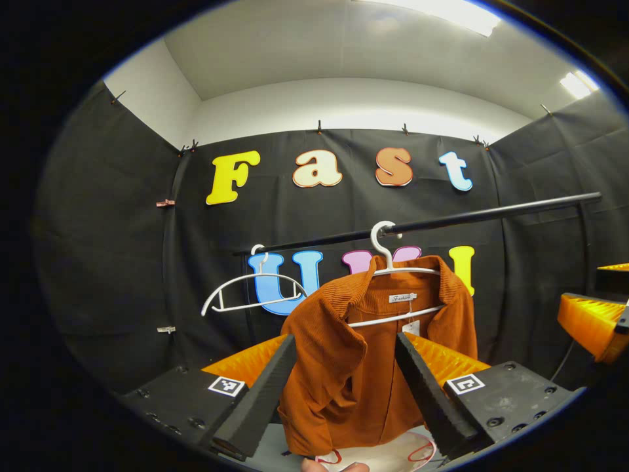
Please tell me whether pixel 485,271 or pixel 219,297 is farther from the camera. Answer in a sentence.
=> Pixel 485,271 is the more distant one.
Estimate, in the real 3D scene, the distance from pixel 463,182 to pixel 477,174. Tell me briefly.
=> Best guess: 6.6 in.
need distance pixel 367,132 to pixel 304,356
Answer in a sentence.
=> My estimate is 49.6 in.
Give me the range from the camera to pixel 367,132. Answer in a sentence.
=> Its depth is about 42.7 in.
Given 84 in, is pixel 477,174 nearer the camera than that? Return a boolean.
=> True
